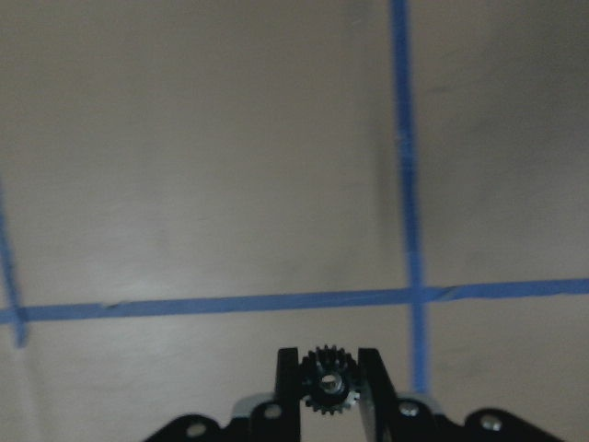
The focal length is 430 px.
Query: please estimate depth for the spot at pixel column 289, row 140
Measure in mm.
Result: 247 millimeters.
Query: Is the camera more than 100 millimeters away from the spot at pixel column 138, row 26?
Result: Yes.
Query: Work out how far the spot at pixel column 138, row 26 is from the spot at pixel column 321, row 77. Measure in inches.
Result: 4.2 inches.
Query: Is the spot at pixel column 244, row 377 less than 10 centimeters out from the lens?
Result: No.
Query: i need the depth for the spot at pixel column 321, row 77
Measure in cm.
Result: 24.2 centimeters.
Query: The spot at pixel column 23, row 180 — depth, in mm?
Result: 252 millimeters.
